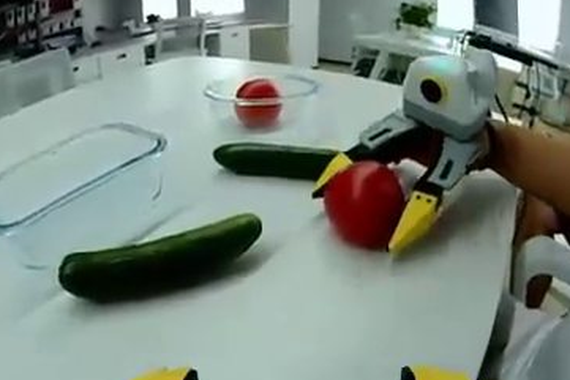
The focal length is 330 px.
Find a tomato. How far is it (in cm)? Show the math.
Pixel: (362, 201)
Opposite edges: (345, 240), (380, 165)
Span in pixels = sqrt((380 - 345)^2 + (240 - 165)^2) = 83 px
Physical span ≈ 6.6 cm
Distance from the camera = focal length * physical span / span in pixels = 330 * 6.6 / 83 = 26.2 cm
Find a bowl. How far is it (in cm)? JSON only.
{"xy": [82, 194], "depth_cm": 22.9}
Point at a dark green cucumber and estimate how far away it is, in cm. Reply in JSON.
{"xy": [177, 260], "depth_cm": 21.7}
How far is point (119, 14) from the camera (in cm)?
567.9
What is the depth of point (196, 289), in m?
0.227
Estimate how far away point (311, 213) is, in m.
0.308
